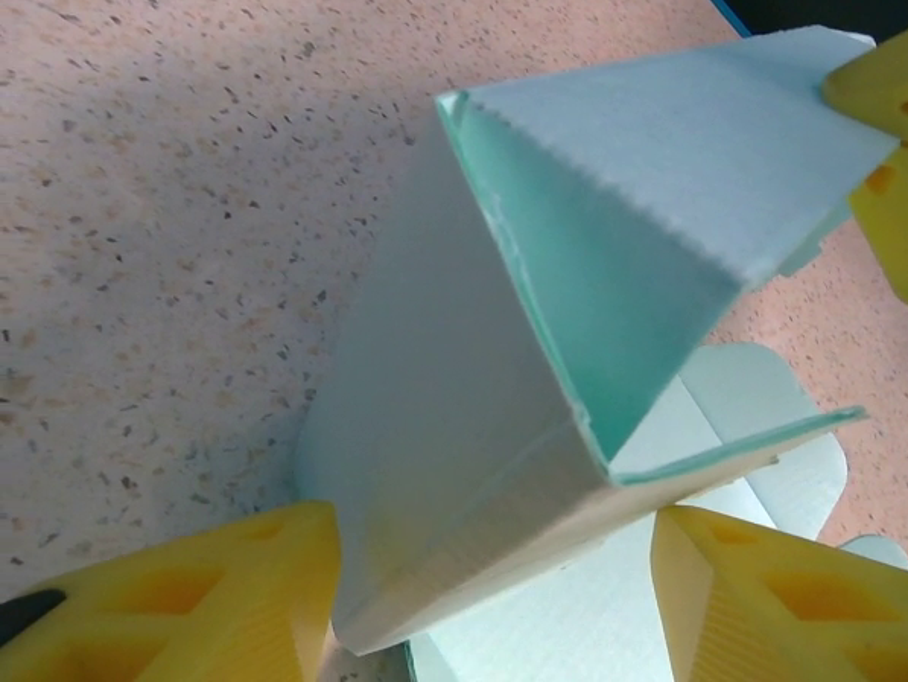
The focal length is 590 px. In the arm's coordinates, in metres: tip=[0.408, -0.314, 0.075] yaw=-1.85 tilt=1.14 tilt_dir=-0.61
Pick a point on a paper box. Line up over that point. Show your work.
Paper box: pixel (457, 408)
Where the gripper would land: (347, 578)
Error right in the picture ≈ -0.021 m, ignoring height (the point only appears right of the landing spot because of the viewpoint)
Error up in the picture ≈ 0.008 m
Picture right, in the arm's axes = (cos(yaw), sin(yaw)) = (cos(-1.85), sin(-1.85)) = (-0.276, -0.961)
Picture up, in the arm's axes = (-sin(yaw), cos(yaw)) = (0.961, -0.276)
Move = error right * picture right + error up * picture up = -0.021 * (-0.276, -0.961) + 0.008 * (0.961, -0.276) = (0.013, 0.018) m
New position = tip + move = (0.408, -0.314) + (0.013, 0.018) = (0.421, -0.296) m
Length of the move = sqrt(0.013^2 + 0.018^2) = 0.022 m
Lined up before moving (within 0.02 m)? 0.022 >= 0.02, so no
